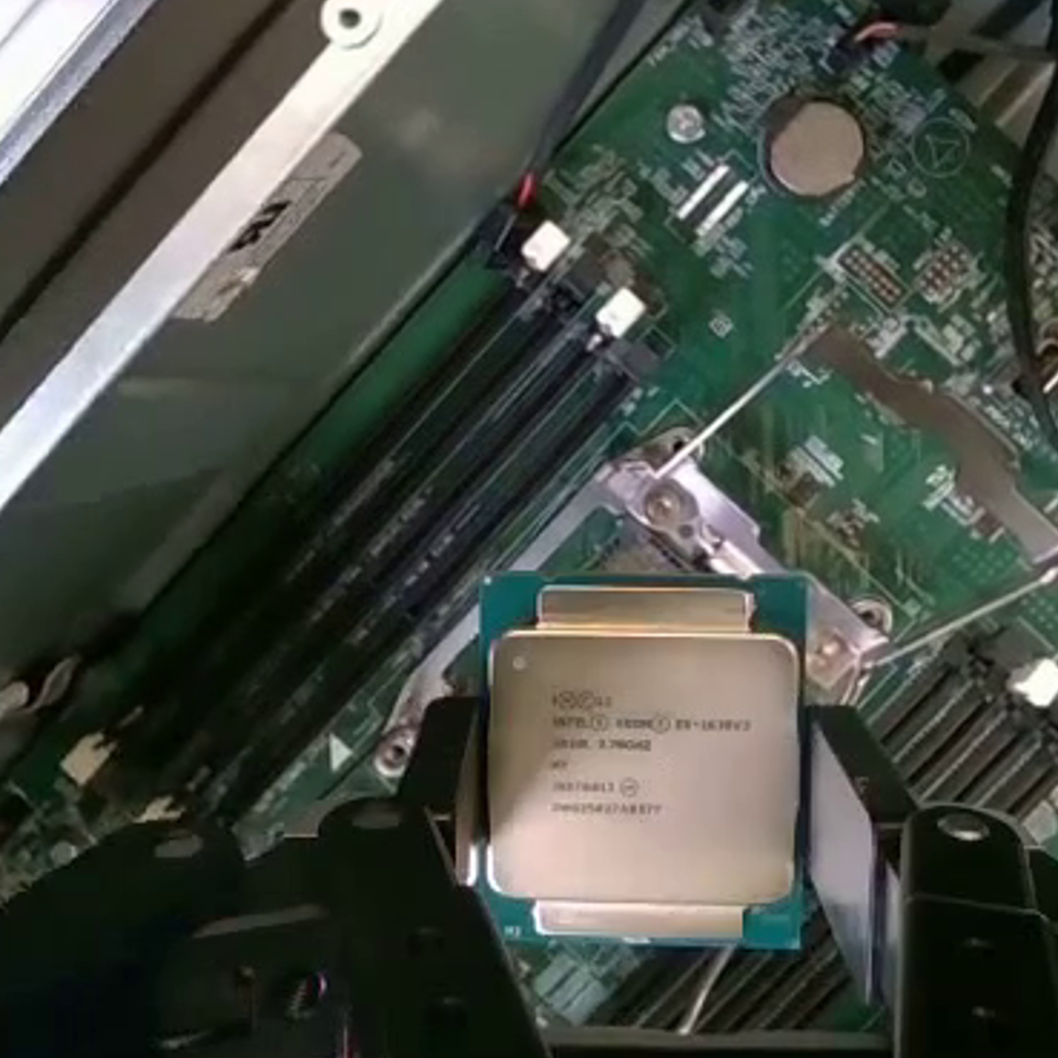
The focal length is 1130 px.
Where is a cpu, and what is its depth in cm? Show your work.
Location: (643, 764)
Edge pixels: (641, 940), (645, 579)
Size in pixels = √((645 - 641)² + (940 - 579)²) = 361 px
Actual size ≈ 4.5 cm
Distance = focal length × actual size / size in pixels = 1130 × 4.5 / 361 = 14.1 cm
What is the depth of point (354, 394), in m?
0.251
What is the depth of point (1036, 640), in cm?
24.5
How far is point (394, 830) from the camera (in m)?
0.106
